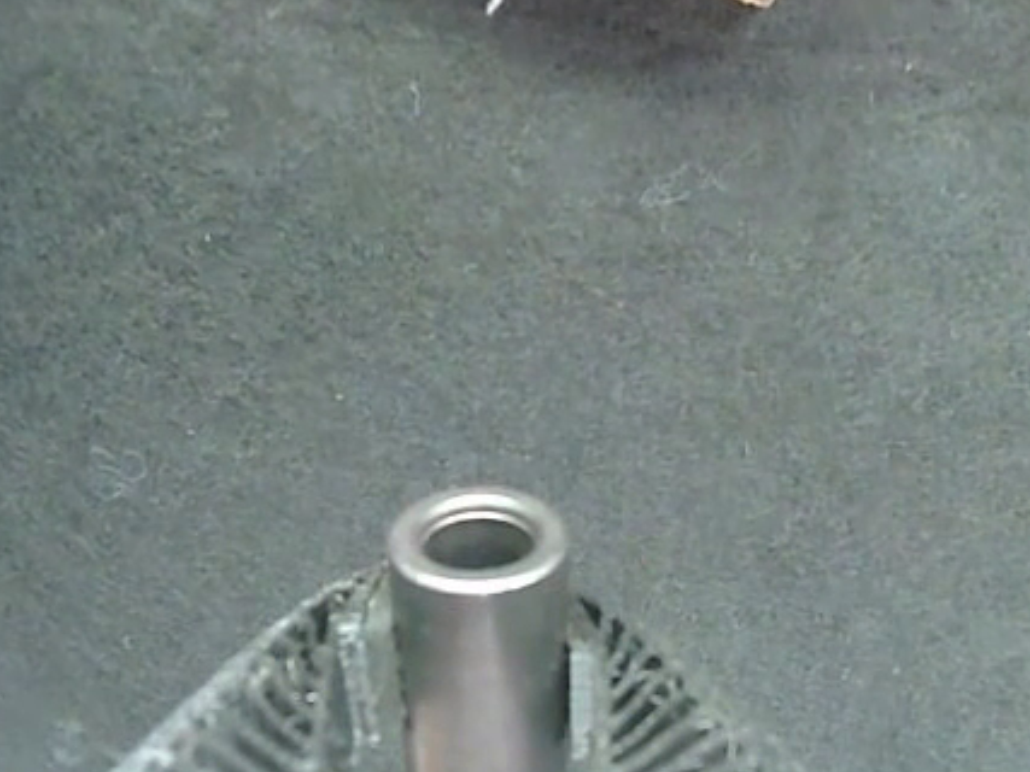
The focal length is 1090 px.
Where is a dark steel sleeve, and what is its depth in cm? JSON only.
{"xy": [481, 688], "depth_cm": 11.7}
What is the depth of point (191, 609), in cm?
21.6
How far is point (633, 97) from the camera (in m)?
0.200
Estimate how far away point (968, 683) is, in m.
0.198
